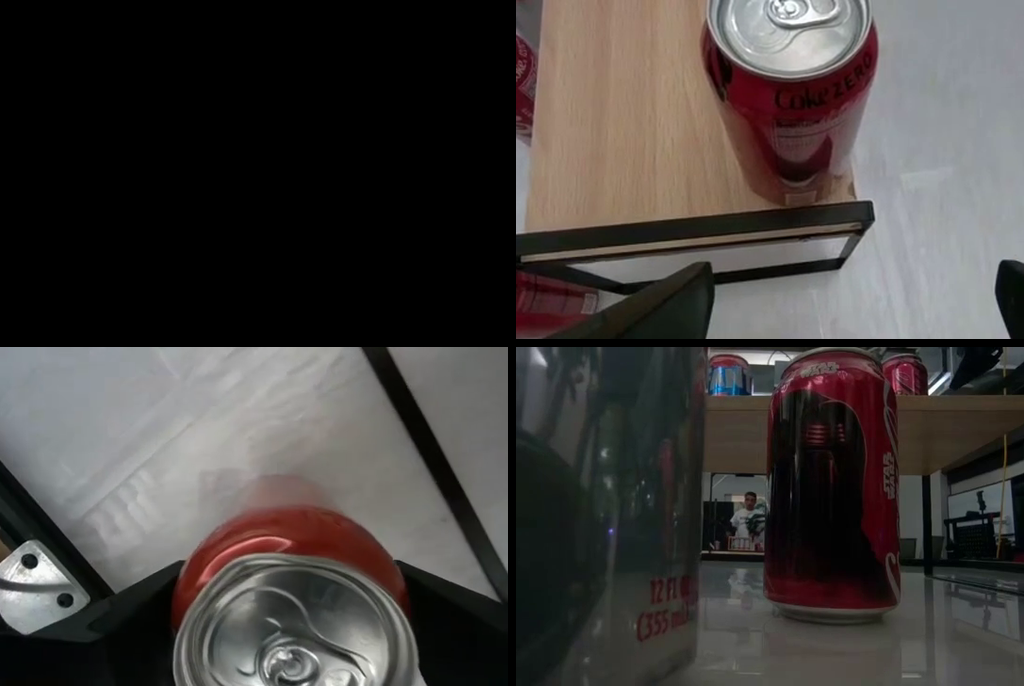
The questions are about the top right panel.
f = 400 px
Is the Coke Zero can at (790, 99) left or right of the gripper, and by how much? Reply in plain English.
Centering the tool tip on the Coke Zero can at (790, 99) calls for a sideways translation of 21 mm left.

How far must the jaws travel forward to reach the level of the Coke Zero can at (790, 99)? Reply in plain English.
The axial distance from the jaws to the Coke Zero can at (790, 99) is 42 mm.

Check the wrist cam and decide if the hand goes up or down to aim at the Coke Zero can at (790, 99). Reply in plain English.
In the wrist camera image, pointing straight at the Coke Zero can at (790, 99) requires the gripper to move up.

